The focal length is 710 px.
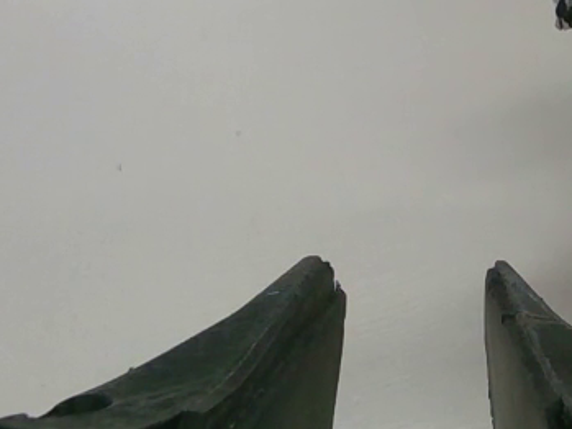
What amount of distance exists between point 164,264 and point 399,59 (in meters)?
0.241

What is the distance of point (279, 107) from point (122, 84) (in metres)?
0.133

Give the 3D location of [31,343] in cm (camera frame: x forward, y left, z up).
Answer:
(51.0, 16.1, -8.4)

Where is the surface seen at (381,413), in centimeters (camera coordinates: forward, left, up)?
(43.7, -5.9, -12.2)

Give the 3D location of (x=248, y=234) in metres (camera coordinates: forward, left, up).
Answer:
(0.517, 0.024, -0.014)

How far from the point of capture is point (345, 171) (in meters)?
0.527

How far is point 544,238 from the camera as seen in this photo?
469mm

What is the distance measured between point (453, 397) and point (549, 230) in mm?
135

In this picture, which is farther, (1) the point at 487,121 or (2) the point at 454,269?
(1) the point at 487,121

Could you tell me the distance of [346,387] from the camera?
450mm

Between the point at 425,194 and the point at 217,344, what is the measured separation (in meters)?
0.420

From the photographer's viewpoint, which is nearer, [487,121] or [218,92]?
[487,121]

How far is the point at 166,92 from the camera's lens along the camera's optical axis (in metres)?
0.597

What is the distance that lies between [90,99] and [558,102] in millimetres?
371

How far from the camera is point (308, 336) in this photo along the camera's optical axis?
0.368ft

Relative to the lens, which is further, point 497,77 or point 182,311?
point 497,77

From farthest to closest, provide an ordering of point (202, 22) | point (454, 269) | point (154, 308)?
1. point (202, 22)
2. point (154, 308)
3. point (454, 269)

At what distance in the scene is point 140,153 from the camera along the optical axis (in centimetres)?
57.2

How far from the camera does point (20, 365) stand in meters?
0.503

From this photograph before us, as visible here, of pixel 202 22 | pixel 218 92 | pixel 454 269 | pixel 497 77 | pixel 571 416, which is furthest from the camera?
pixel 202 22

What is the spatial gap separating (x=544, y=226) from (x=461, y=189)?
0.066 meters

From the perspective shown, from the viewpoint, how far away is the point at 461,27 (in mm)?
575

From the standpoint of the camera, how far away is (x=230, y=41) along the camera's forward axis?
612mm
